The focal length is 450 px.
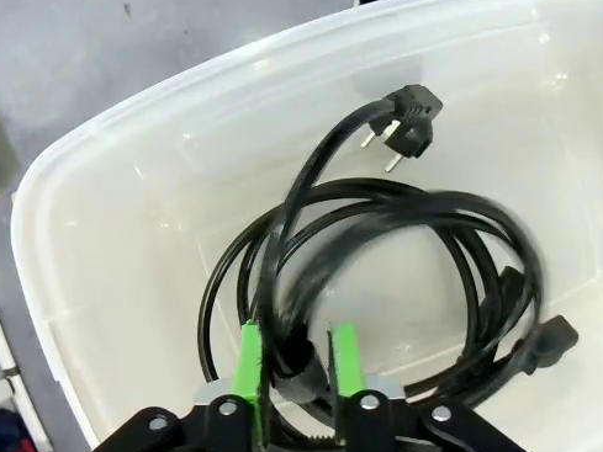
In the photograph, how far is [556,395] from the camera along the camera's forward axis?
0.206 metres

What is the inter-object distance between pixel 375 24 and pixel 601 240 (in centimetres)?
21.6

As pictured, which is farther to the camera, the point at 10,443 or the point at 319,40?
the point at 10,443

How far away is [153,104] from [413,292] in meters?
0.179

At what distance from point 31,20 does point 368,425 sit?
62.54 inches

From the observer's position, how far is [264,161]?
248mm

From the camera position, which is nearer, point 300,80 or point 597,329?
point 300,80

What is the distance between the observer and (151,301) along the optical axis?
24.5cm

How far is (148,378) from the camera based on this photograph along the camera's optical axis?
0.211m

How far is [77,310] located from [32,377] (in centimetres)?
136.0

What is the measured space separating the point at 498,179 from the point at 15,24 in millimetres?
1569

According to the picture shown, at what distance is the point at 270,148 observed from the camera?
24.2 cm

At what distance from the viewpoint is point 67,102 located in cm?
117.7

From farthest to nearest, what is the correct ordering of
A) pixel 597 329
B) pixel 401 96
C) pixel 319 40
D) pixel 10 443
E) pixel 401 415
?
pixel 10 443
pixel 597 329
pixel 401 96
pixel 319 40
pixel 401 415

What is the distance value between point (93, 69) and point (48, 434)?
1173 millimetres

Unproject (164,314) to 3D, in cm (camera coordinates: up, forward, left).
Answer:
(-5.2, 25.1, 8.0)

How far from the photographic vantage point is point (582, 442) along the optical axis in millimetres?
162

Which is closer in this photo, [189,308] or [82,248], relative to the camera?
[82,248]

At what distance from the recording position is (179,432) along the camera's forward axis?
0.095 m

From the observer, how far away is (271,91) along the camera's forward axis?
17.8 centimetres

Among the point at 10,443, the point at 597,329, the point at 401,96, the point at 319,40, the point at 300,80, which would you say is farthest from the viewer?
the point at 10,443

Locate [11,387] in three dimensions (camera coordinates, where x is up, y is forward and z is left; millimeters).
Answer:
(-517, 1168, 940)

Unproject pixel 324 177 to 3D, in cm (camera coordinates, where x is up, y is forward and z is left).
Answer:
(2.7, 25.0, -1.3)
